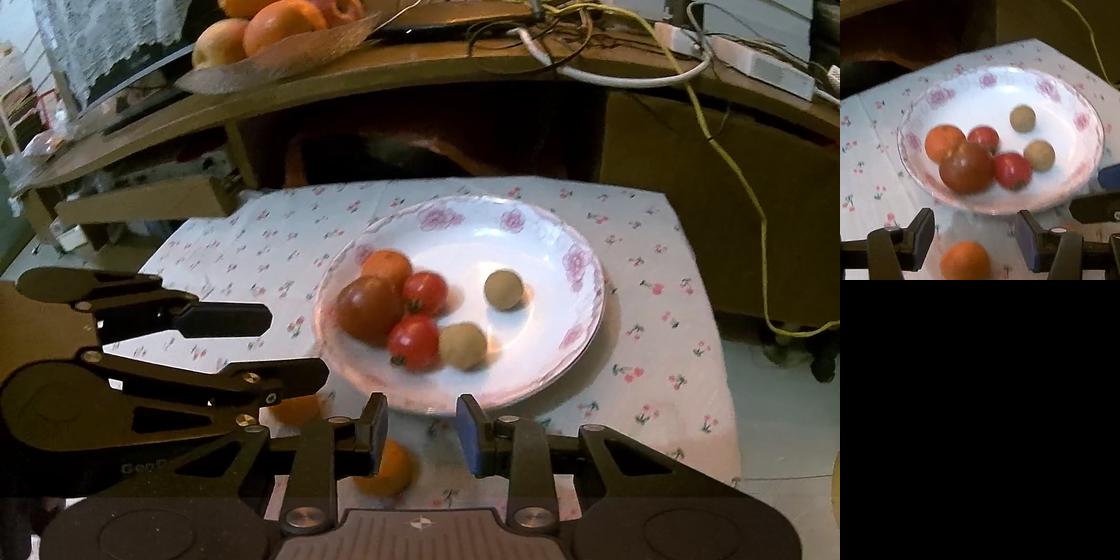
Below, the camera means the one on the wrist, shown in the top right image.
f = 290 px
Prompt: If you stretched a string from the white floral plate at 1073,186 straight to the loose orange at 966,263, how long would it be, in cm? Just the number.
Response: 9.6

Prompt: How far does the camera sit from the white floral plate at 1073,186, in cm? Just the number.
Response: 20.4

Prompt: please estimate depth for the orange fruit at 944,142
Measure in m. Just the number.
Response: 0.238

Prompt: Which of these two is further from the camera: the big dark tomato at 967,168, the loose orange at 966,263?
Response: big dark tomato

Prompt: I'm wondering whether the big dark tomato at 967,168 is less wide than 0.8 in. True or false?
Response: False

